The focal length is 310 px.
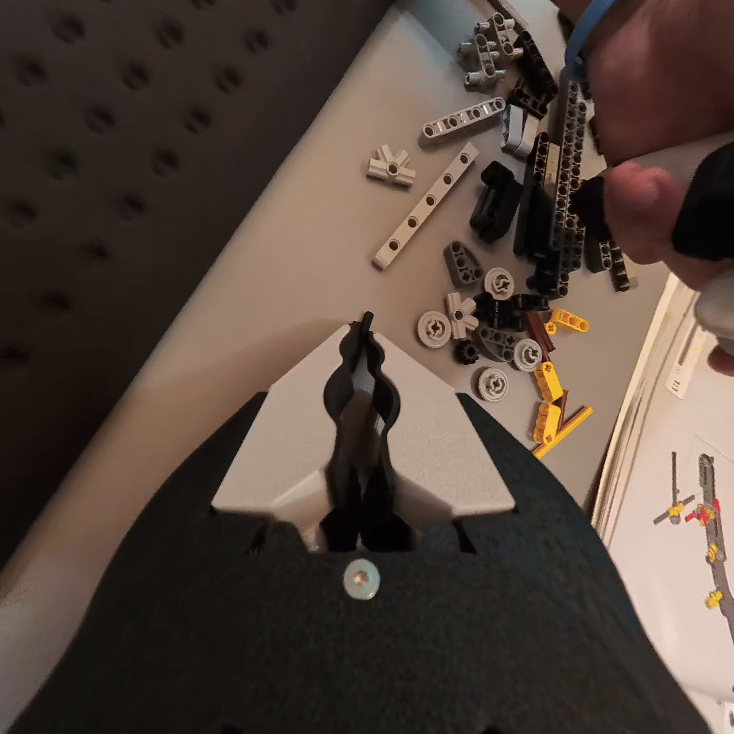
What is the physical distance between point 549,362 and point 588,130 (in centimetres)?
15.6

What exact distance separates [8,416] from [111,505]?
0.048m

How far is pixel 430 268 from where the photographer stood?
0.541ft

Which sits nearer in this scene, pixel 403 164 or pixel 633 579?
pixel 403 164

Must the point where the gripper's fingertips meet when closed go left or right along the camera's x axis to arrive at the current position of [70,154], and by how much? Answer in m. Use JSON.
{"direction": "left", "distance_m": 0.103}

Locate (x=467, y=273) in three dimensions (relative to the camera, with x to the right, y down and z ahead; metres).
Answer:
(0.053, -0.049, 0.161)

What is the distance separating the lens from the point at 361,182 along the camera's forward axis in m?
0.156

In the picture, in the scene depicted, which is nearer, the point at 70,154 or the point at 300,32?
the point at 70,154

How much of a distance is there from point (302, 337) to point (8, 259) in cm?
10.1

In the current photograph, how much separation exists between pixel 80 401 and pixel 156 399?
0.078ft

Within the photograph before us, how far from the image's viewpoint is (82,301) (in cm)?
10.7

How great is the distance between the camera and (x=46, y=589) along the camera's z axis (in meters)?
0.118

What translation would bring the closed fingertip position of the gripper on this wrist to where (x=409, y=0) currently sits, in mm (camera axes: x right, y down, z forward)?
(24, -183, 14)

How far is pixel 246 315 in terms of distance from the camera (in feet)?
0.460

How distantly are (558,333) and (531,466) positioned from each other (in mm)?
143

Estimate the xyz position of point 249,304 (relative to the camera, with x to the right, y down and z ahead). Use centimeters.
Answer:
(-5.4, -2.9, 14.1)

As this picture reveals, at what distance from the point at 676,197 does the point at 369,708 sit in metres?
0.166

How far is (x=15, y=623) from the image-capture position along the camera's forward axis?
0.115m

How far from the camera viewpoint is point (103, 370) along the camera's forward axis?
0.374 feet

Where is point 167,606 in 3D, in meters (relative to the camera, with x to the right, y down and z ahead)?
(-0.030, 0.036, 0.047)

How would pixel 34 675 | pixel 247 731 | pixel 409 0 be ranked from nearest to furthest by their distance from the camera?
pixel 247 731, pixel 34 675, pixel 409 0

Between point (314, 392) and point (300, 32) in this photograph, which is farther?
point (300, 32)

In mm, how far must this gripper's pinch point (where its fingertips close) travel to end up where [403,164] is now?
90

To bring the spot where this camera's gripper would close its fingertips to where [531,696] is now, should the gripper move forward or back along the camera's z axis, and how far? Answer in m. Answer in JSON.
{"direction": "back", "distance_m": 0.114}

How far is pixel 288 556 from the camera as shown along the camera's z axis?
0.052m

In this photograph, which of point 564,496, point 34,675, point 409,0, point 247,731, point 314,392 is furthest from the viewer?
point 409,0

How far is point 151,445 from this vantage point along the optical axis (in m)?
0.129
